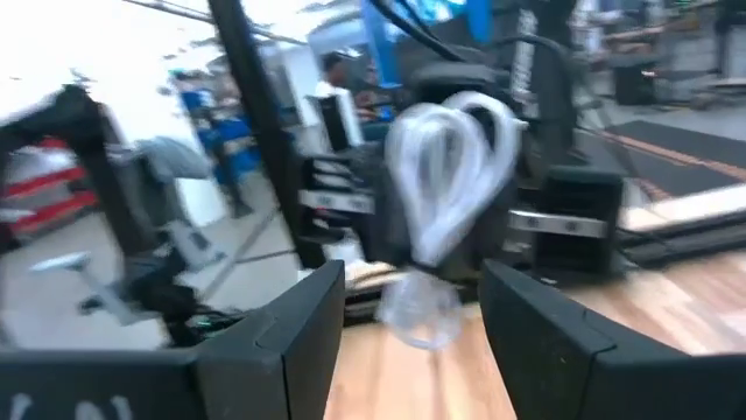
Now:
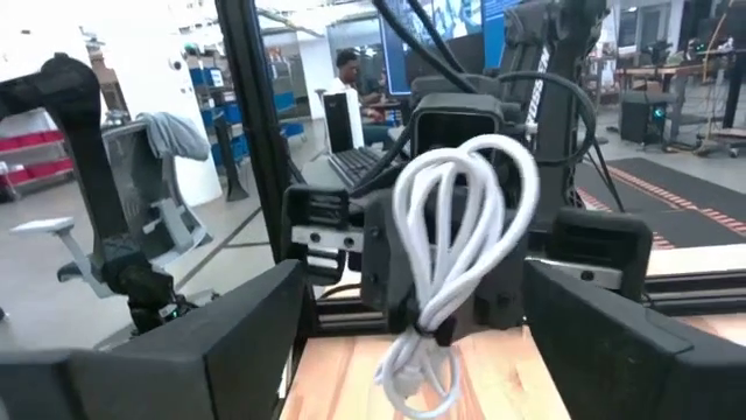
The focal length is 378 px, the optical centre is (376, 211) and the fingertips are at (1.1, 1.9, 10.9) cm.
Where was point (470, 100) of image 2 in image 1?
[461, 69]
